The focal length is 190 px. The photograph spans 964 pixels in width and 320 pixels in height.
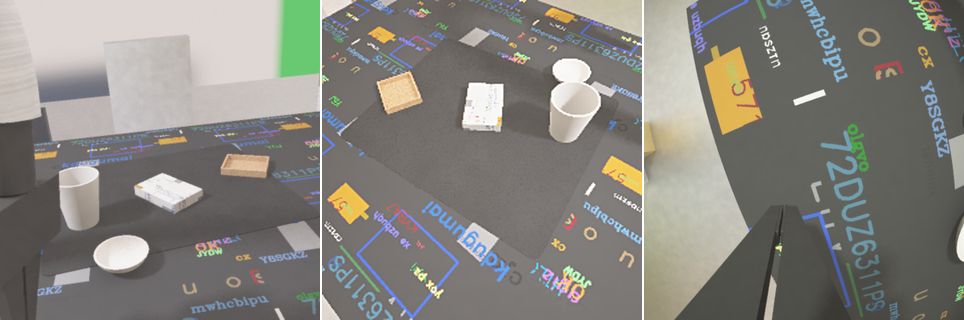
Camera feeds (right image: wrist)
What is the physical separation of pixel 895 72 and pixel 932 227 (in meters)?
0.153

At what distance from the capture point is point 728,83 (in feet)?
0.513

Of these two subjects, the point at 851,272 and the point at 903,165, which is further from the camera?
the point at 851,272

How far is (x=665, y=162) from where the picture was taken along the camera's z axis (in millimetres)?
1066

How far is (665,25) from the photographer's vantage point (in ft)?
3.005

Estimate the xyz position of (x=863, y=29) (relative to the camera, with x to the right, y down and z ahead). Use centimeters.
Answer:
(5.4, -11.5, 13.6)

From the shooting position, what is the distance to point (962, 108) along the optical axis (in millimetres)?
135

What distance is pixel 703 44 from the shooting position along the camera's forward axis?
0.501 feet

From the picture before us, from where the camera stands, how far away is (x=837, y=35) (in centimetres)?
14.0

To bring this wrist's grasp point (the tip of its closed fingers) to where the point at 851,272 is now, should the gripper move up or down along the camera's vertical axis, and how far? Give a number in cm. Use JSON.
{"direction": "down", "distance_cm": 8.3}

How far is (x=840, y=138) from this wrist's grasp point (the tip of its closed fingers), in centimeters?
7.3

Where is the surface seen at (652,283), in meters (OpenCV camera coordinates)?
(-1.746, 1.452, 1.371)

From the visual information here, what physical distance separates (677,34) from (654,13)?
50.9cm

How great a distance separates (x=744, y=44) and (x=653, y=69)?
1453 millimetres

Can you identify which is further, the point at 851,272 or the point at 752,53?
the point at 851,272

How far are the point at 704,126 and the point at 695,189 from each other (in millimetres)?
400

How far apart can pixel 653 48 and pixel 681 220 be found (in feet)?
4.401

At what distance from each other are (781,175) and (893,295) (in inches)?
7.83

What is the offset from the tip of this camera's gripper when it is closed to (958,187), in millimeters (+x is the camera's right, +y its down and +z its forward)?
(170, -6, 22)

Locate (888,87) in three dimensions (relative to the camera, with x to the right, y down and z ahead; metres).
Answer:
(0.072, -0.061, 0.142)

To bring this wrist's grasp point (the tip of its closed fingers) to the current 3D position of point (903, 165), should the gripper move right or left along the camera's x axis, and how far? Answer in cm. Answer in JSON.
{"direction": "right", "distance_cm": 10.0}

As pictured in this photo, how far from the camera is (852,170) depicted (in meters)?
0.156

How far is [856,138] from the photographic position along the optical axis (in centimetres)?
15.2

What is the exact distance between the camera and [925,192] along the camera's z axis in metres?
0.151
